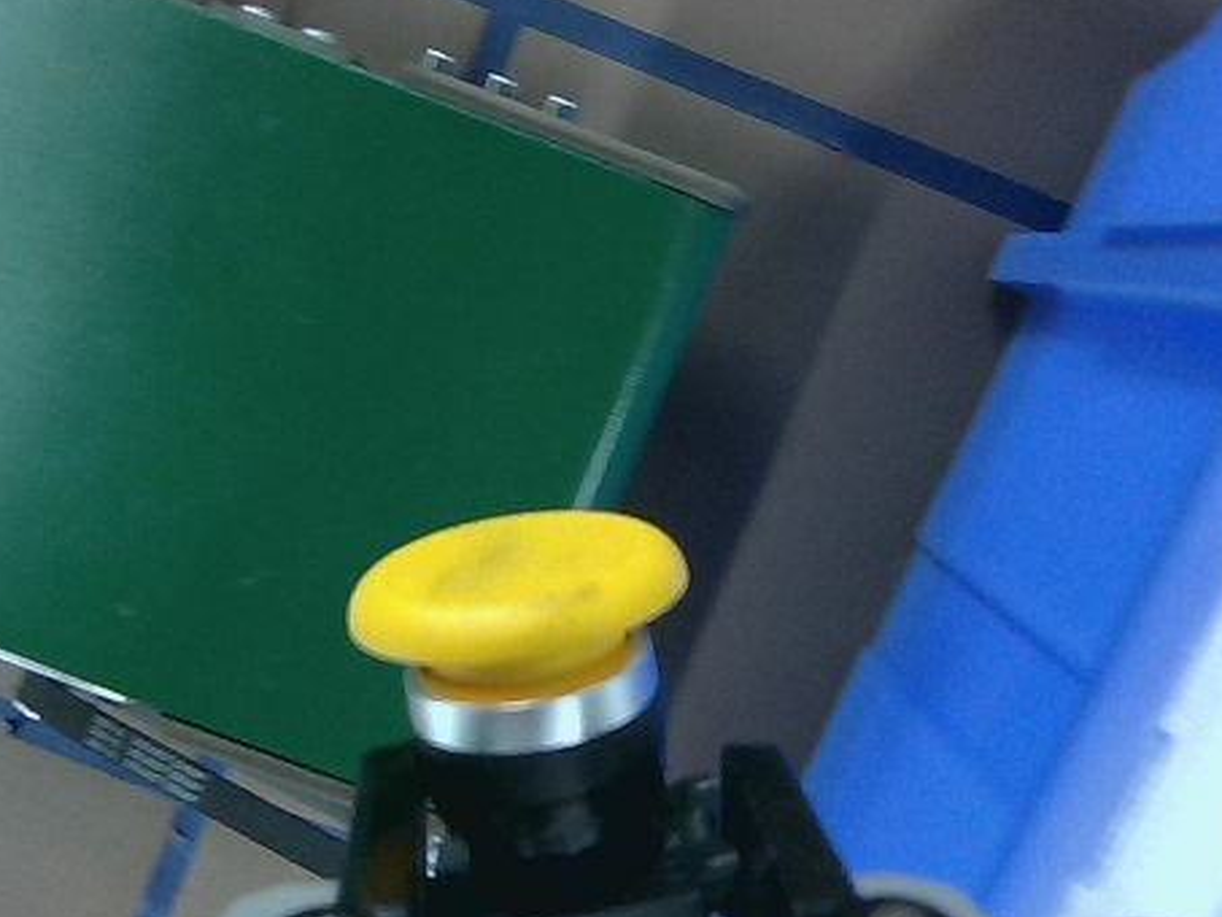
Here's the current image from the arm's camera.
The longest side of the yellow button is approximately 42 mm.
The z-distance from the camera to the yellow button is 148 mm.
